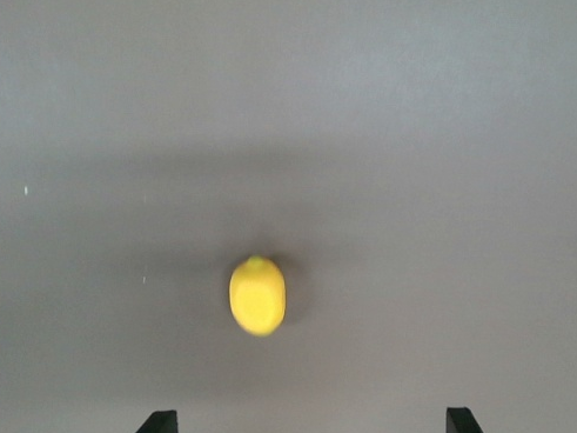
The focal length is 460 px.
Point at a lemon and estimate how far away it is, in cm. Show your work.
Location: (257, 295)
Endpoints: (257, 254), (257, 335)
Size in the image = 335 - 254 = 81 px
True size ≈ 9.0 cm
Depth = focal length × true size / size in the image = 460 × 9.0 / 81 = 51.1 cm
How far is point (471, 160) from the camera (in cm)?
50.6
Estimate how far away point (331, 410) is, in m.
0.598
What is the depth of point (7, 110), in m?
0.484
